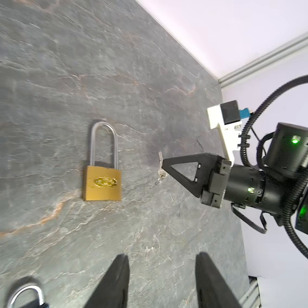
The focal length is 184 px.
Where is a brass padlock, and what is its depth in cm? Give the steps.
Location: (102, 185)
Opposite edges: (102, 121), (102, 200)
Span in pixels = 200 − 121 = 79 px
True span ≈ 11.7 cm
Depth = focal length × true span / span in pixels = 184 × 11.7 / 79 = 27.3 cm
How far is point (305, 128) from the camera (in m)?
0.230
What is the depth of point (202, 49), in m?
0.625
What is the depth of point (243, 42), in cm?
62.0
